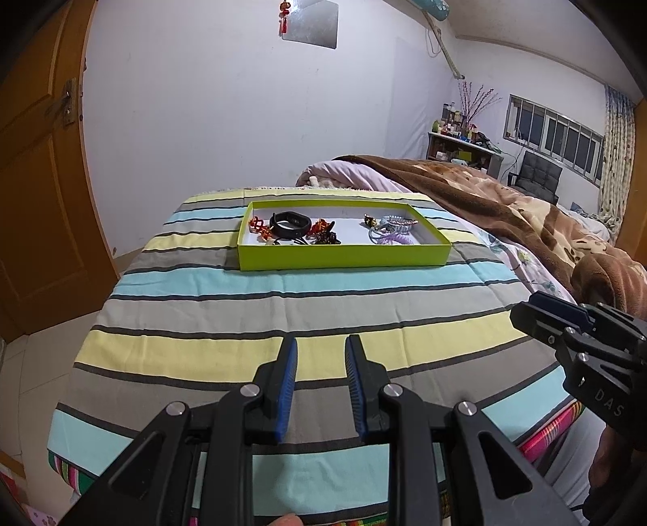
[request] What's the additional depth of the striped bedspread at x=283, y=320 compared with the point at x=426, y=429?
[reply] ~16.9 centimeters
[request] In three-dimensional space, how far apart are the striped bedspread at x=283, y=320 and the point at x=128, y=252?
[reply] ~134.1 centimeters
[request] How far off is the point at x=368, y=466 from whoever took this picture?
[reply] ~12.4 centimeters
